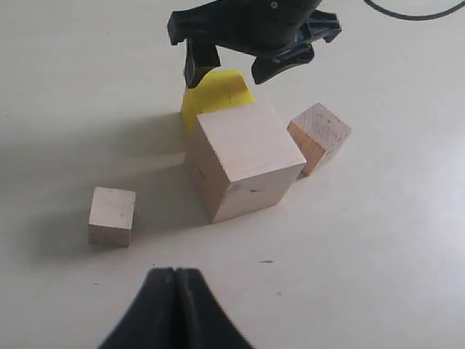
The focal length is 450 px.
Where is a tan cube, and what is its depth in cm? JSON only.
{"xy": [243, 161], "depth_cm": 40.2}
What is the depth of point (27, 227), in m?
0.428
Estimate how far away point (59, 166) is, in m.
0.470
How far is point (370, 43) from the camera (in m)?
0.646
